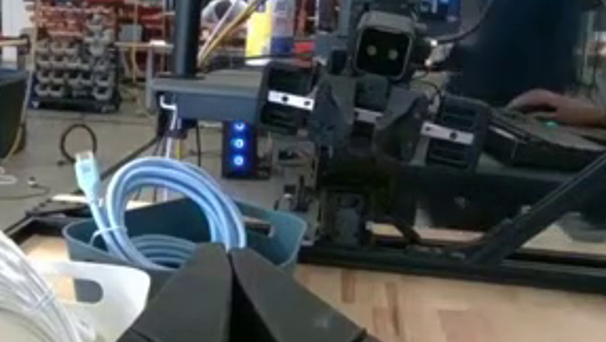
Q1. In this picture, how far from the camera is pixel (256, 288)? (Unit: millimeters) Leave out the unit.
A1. 90

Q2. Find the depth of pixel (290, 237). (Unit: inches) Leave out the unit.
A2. 23.6

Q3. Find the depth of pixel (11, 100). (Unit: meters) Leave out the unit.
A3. 3.437

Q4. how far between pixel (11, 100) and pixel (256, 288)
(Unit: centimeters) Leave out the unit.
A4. 370.7

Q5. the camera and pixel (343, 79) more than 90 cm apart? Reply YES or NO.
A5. NO

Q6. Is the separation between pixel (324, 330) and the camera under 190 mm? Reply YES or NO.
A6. YES

